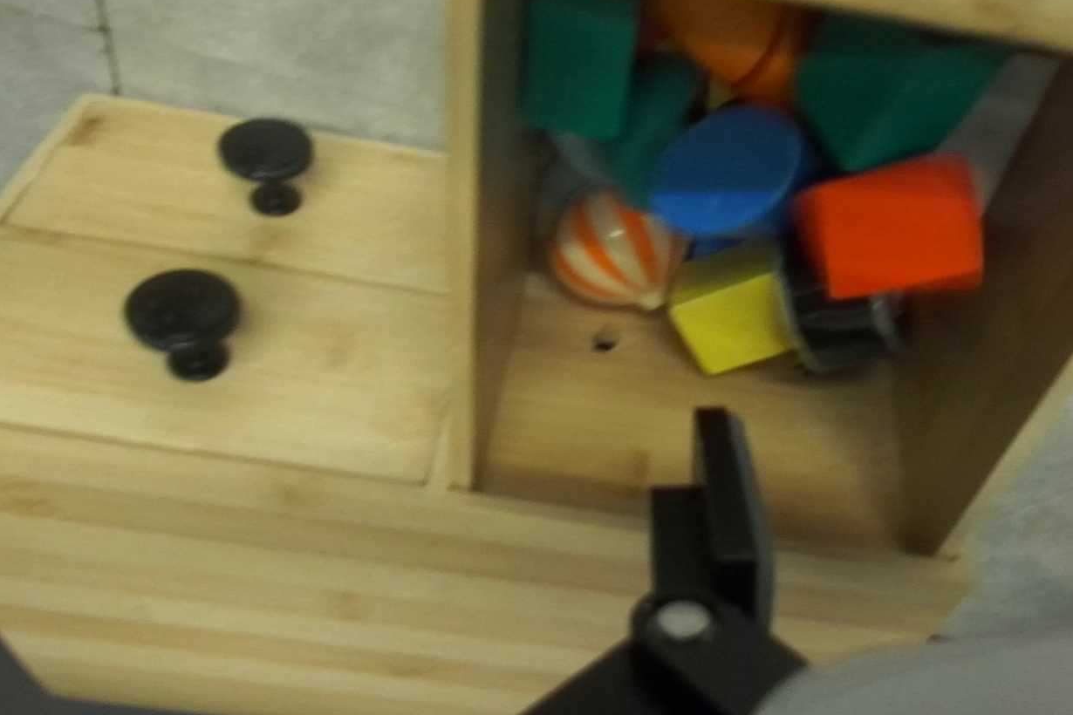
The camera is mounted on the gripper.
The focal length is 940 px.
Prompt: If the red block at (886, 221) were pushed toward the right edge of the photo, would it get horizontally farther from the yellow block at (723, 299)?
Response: yes

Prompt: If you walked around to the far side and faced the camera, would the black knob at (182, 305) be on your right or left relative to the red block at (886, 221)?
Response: right

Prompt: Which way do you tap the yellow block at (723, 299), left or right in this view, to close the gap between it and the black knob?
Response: left

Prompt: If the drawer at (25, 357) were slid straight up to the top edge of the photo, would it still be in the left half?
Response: yes

